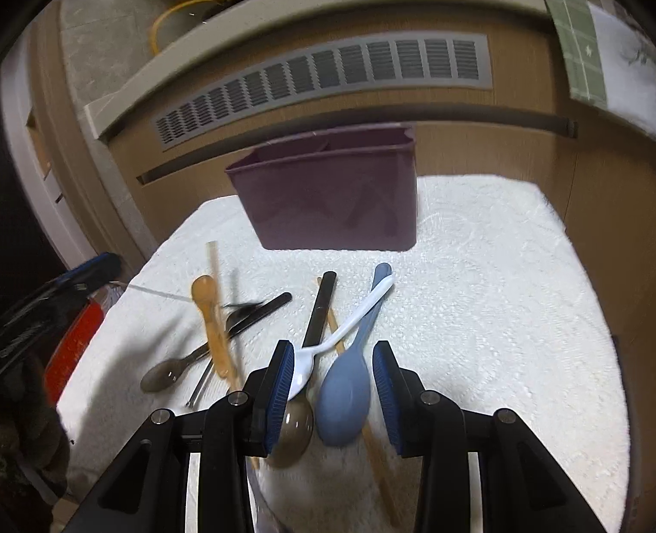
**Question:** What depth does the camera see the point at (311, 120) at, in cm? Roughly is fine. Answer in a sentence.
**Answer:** Relative to the camera, the point at (311, 120) sits at a depth of 35 cm.

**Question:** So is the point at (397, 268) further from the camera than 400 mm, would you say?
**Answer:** no

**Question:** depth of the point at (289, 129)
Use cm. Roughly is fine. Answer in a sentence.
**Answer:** The range from the camera to the point at (289, 129) is 37 cm.

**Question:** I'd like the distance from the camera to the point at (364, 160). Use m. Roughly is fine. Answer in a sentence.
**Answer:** The distance from the camera to the point at (364, 160) is 0.20 m.

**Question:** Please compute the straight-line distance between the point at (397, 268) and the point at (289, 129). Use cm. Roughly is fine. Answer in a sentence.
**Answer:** The distance separating the point at (397, 268) and the point at (289, 129) is roughly 28 cm.

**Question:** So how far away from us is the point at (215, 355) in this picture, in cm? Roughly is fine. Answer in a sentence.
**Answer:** Looking through the camera, the point at (215, 355) is about 19 cm away.

